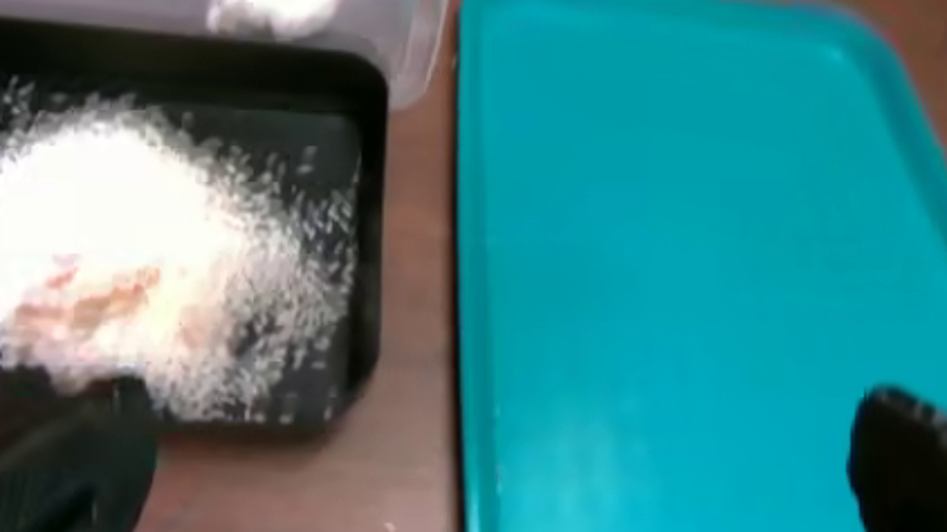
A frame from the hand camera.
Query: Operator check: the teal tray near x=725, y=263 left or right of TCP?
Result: right
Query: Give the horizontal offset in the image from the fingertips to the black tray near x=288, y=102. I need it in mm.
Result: left: 114 millimeters
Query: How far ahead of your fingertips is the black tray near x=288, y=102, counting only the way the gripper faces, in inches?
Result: around 11.1 inches
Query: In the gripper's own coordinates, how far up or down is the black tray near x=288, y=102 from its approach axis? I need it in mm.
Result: down: 68 millimeters
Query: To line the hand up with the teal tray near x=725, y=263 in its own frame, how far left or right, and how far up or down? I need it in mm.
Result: right: 115 millimeters, then down: 146 millimeters
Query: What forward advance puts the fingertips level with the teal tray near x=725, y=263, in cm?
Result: around 25.0 centimeters
